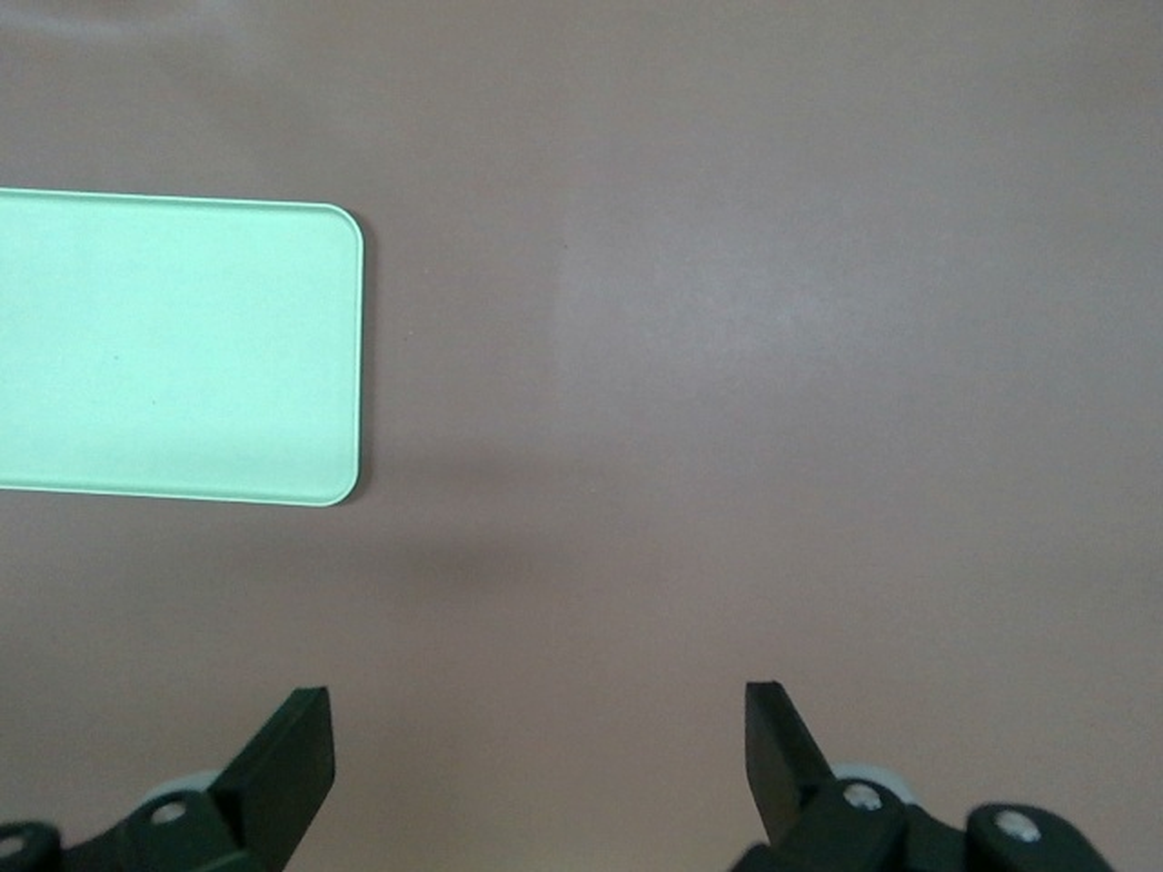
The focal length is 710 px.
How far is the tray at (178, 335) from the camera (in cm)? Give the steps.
Actual size ≈ 26.8 cm
Edges: (171, 496), (185, 199)
Size in the image = √((185 − 171)² + (496 − 199)²) = 297 px
Depth = focal length × actual size / size in the image = 710 × 26.8 / 297 = 64.1 cm
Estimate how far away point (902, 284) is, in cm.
61.0
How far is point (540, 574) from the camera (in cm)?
64.6
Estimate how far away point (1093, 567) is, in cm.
63.2
